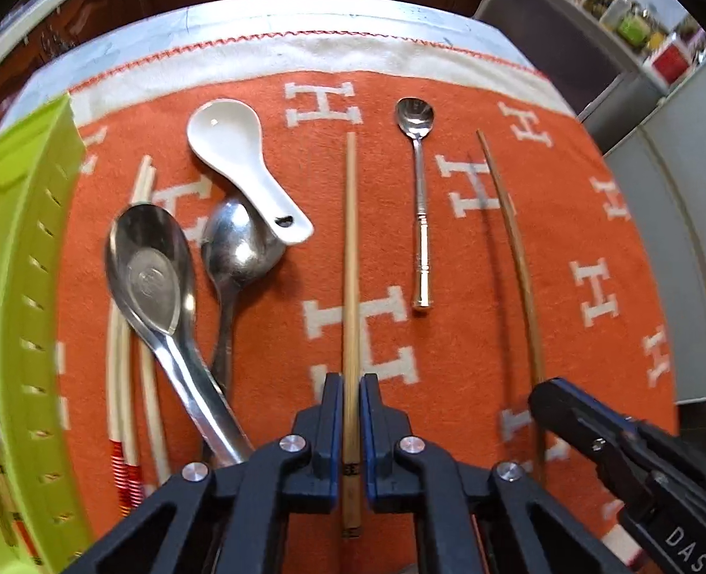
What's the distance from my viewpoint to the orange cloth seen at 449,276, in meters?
0.151 meters.
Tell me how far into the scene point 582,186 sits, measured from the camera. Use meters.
Somewhere near 0.205 meters.
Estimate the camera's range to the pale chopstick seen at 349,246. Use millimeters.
142 millimeters, roughly.
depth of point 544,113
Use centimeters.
Close to 23.2 centimeters.
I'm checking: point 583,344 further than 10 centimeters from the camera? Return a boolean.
True
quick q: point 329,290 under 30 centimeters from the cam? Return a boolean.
True
